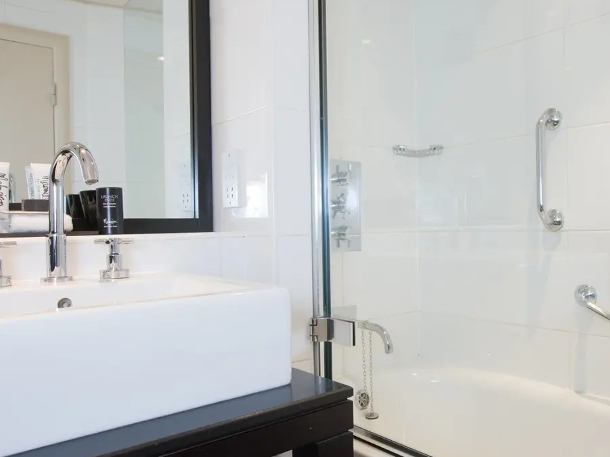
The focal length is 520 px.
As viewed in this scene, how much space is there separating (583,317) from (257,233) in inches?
33.5

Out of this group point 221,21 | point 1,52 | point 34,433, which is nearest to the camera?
point 34,433

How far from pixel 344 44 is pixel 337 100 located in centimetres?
18

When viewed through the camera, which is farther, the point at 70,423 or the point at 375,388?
the point at 375,388

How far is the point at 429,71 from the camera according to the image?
172 centimetres

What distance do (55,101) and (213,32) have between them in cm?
46

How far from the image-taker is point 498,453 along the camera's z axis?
1280mm

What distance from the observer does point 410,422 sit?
135 centimetres

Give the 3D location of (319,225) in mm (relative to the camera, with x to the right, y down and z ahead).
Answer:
(43, -9, 1408)

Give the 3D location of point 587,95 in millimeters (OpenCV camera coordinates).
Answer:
(746, -352, 1301)

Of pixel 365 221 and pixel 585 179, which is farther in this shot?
pixel 365 221

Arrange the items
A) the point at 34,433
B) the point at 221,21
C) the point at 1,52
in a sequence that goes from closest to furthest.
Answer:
the point at 34,433, the point at 1,52, the point at 221,21

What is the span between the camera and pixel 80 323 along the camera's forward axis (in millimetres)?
704

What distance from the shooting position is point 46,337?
682mm

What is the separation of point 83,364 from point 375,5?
4.52 ft

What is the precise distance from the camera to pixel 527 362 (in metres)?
1.46

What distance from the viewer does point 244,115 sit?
1386 mm

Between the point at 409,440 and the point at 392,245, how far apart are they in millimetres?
627

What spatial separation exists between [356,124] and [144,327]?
1002 millimetres

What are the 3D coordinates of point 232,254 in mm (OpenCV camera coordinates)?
(-182, 68, 1385)

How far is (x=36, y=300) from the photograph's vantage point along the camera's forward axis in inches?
40.4

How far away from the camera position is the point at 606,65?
1220 mm

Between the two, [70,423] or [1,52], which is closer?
[70,423]
